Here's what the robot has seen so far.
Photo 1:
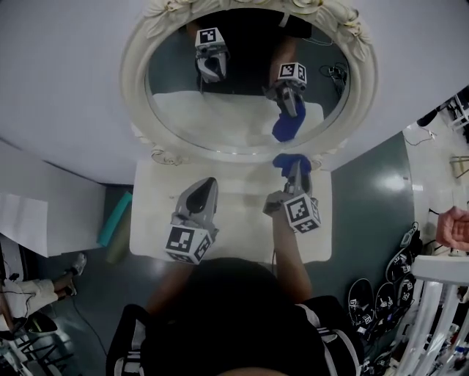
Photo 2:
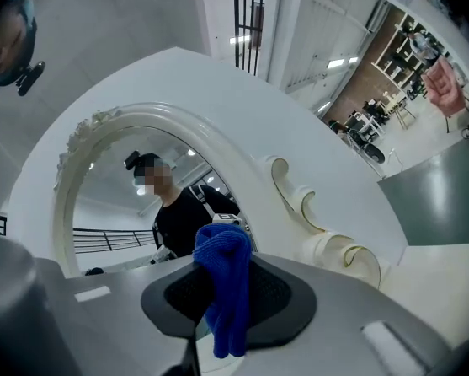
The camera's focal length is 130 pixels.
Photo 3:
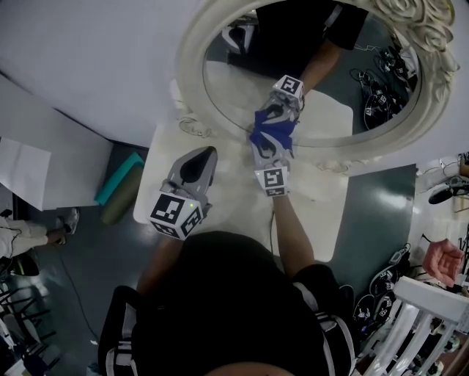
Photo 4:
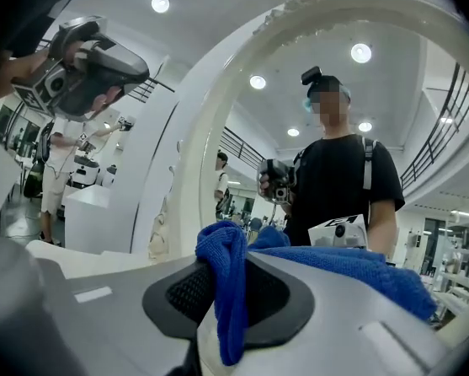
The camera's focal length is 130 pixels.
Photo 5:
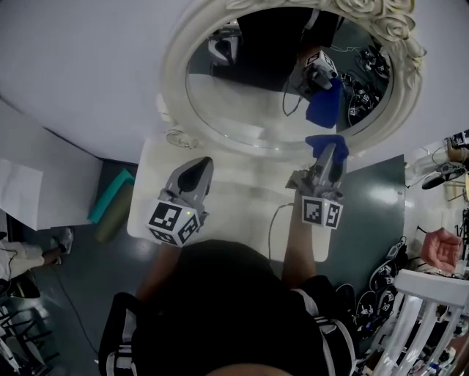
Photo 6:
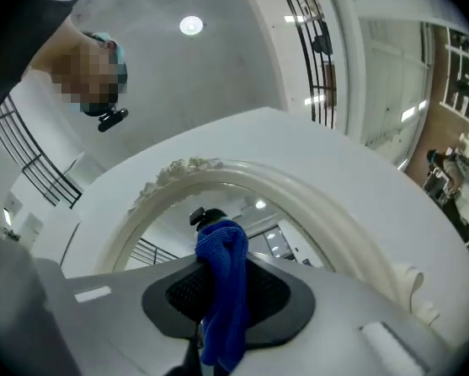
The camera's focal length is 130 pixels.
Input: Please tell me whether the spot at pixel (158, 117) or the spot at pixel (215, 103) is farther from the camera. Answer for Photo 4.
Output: The spot at pixel (158, 117)
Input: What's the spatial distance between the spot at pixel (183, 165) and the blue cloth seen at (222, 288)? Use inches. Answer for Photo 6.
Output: ~12.3 inches
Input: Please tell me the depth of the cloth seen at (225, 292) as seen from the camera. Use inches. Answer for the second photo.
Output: ~3.0 inches
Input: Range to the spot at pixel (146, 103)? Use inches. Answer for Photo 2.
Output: ~8.1 inches
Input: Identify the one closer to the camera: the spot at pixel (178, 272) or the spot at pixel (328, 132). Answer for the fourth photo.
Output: The spot at pixel (178, 272)
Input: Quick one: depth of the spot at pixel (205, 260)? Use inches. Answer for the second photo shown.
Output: ~3.1 inches
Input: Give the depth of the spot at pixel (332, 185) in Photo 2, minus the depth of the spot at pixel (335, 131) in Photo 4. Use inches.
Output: -10.9 inches
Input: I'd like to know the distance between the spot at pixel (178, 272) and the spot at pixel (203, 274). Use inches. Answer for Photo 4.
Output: ~0.7 inches
